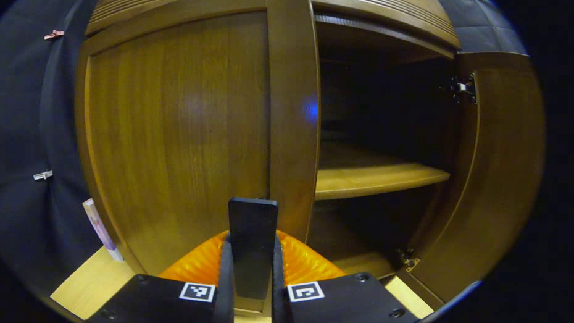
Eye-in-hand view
Between the point at 257,96 and the dark upright handle at 252,222, the one closer to the camera is the dark upright handle at 252,222.
Comparing the point at 148,204 with the shelf at 375,176, the object at greater depth is the shelf at 375,176.
The distance between the lens and the point at 193,28 is 118 millimeters.
Of the point at 133,130 and the point at 281,20, the more remote from the camera is the point at 133,130.
